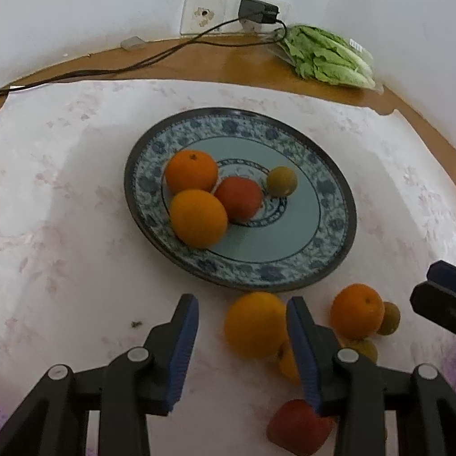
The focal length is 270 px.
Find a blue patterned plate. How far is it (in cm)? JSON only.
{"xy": [300, 236], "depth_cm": 19.4}
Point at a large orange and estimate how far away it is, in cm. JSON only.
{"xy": [198, 216], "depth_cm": 15.1}
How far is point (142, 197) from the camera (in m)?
0.171
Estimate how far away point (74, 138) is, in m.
0.201
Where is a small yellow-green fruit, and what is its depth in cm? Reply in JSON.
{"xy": [282, 182], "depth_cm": 19.7}
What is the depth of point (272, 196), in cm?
21.0
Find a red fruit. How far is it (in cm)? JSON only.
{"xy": [295, 428], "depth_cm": 10.4}
